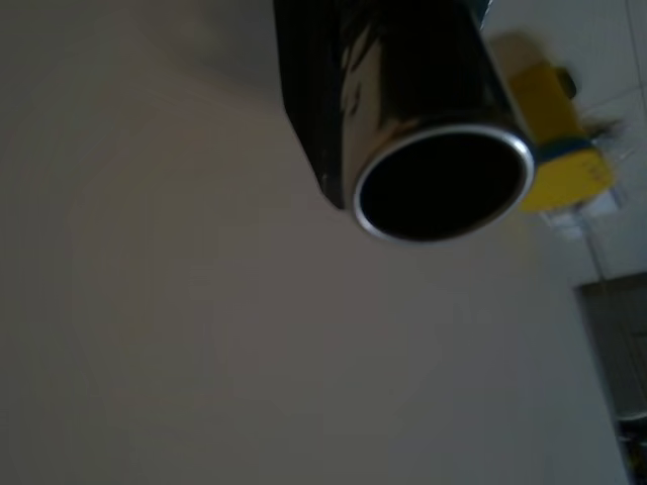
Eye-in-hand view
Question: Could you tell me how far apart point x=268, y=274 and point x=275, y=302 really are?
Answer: approx 2.1 centimeters

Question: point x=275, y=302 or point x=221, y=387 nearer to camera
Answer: It's point x=221, y=387.

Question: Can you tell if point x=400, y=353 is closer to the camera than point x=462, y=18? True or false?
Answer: false

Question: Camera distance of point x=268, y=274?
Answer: Approximately 29.4 centimeters.

